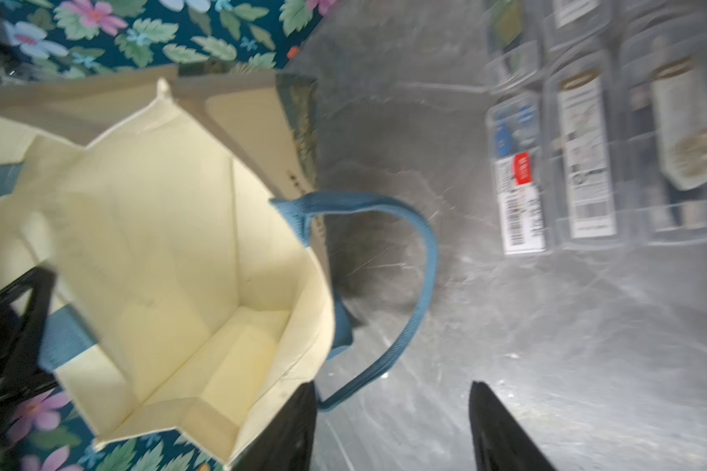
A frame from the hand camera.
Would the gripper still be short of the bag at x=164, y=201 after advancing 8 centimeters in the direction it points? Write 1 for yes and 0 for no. 1
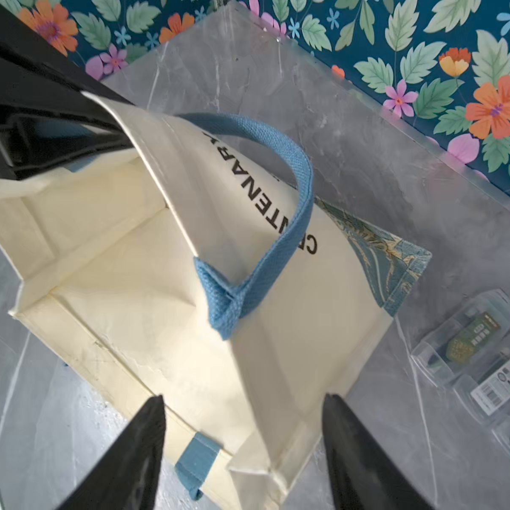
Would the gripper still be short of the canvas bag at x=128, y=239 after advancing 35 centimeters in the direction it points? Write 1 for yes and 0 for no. 0
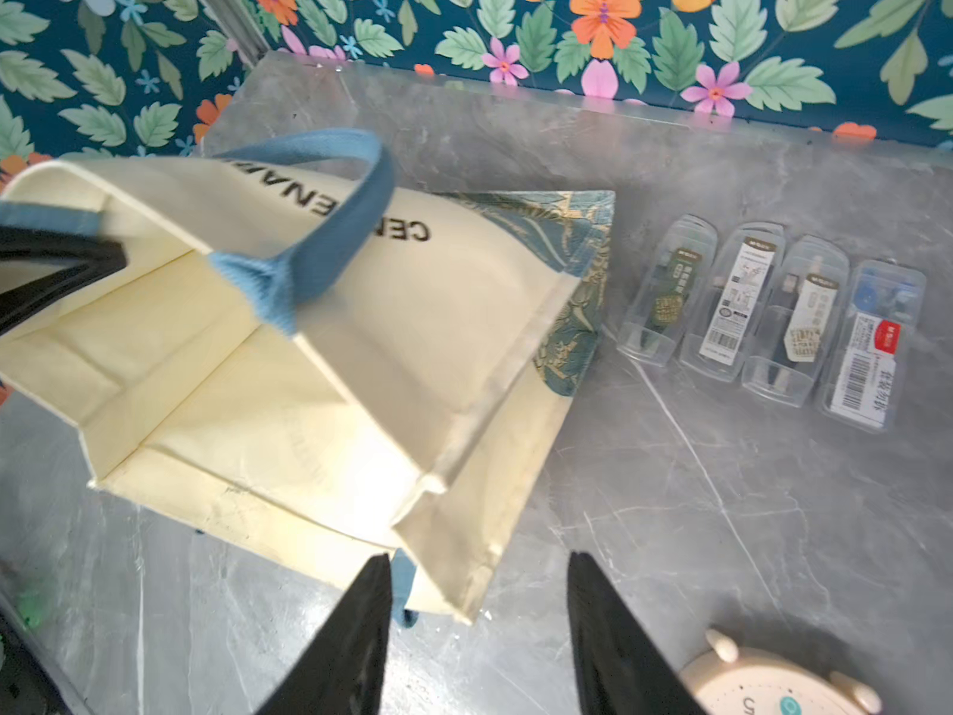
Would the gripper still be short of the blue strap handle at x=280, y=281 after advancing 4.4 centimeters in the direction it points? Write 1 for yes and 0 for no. 1
